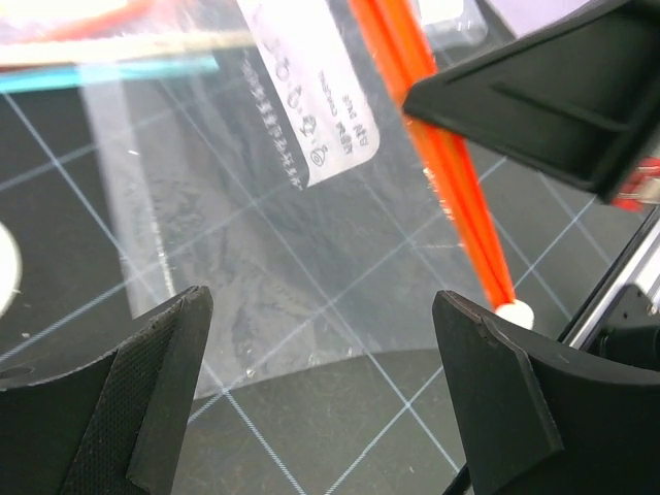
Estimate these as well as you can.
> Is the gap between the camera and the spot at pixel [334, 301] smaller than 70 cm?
yes
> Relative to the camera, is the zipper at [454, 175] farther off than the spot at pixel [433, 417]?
no
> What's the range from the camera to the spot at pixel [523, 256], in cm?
Approximately 43.3 cm.
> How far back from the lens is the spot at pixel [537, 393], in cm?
It's 7.7 cm away.
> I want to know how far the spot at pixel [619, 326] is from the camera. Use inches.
Looks like 16.9 in.
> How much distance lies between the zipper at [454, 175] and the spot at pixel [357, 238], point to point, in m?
Around 0.191 m.
